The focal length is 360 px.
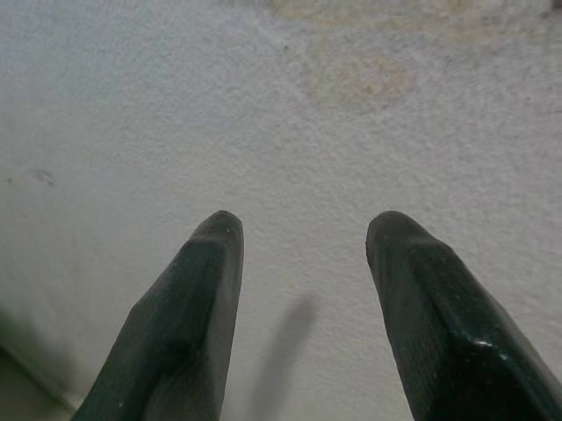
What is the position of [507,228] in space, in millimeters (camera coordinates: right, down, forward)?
(82, 8, 129)

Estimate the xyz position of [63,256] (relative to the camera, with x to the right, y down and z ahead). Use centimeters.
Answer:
(-25.9, 5.9, 42.3)

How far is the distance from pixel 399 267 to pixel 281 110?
95 millimetres

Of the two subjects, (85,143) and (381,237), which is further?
(85,143)

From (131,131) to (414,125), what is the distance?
0.168 meters

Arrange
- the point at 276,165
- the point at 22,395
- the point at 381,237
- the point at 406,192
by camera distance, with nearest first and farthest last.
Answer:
the point at 381,237 → the point at 406,192 → the point at 276,165 → the point at 22,395

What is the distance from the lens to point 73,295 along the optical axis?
1.568ft

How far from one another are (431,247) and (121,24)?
182mm

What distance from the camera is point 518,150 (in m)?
0.115

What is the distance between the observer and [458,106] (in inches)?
4.63

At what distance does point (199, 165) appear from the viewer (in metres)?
0.198

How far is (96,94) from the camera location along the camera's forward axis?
221 mm

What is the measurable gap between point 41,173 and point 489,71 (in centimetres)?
36.8

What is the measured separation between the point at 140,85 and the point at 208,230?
0.144m

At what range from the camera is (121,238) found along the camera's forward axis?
309 millimetres

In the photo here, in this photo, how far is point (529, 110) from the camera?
0.108m

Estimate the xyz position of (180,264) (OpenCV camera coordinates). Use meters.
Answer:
(-0.020, 0.011, 0.070)

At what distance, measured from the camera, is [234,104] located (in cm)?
16.4

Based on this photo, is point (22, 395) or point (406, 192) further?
point (22, 395)

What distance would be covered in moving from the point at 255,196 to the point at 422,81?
0.322 feet

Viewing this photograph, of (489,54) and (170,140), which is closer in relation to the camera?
(489,54)

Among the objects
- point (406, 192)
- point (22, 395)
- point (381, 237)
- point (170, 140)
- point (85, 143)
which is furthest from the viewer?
point (22, 395)

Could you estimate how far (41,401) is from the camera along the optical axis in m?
0.908
